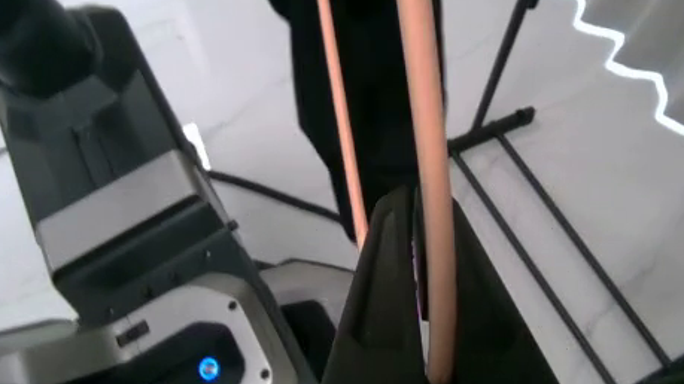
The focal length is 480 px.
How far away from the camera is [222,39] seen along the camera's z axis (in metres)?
1.429

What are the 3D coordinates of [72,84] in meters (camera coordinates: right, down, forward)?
(-0.259, -0.104, 0.473)

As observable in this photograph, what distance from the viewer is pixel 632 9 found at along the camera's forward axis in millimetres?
1330

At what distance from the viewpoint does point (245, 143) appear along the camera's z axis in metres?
1.275

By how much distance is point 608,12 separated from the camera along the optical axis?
1393mm

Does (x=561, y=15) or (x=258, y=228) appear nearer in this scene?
(x=258, y=228)

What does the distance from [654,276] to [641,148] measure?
0.362 meters

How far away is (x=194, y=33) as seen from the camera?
1.439 metres

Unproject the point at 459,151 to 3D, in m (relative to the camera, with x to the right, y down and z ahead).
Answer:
(0.309, -0.110, 1.251)

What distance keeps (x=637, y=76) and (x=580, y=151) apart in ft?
1.091

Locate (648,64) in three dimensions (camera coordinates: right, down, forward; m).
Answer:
(0.885, -0.370, 1.329)

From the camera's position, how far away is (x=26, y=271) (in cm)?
110.7

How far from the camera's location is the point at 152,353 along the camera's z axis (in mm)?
381

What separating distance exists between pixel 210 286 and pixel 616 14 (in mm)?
1477

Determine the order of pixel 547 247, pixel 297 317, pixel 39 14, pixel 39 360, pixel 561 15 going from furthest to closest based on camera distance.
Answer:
1. pixel 561 15
2. pixel 547 247
3. pixel 297 317
4. pixel 39 14
5. pixel 39 360

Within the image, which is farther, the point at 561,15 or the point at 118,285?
the point at 561,15

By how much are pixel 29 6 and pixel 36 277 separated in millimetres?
882

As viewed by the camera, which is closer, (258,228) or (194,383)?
(194,383)

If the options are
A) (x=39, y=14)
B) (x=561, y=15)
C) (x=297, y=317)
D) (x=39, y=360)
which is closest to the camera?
(x=39, y=360)

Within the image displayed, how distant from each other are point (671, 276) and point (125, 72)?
1218 mm

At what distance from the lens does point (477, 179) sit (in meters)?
1.224

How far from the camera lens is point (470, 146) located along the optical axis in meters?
1.263

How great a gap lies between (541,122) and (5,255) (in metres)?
1.381
